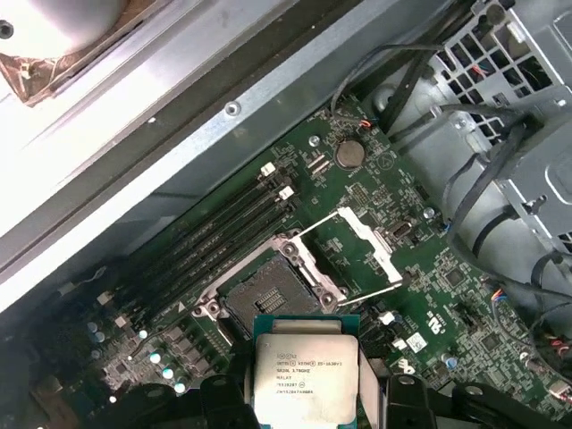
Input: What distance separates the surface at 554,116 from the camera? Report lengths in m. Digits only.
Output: 0.198
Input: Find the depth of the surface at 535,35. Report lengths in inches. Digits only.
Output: 7.2
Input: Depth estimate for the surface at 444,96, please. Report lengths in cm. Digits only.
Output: 27.9
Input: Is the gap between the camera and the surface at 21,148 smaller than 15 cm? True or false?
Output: false
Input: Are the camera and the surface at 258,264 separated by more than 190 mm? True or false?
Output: true
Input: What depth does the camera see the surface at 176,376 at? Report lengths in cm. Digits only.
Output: 26.8
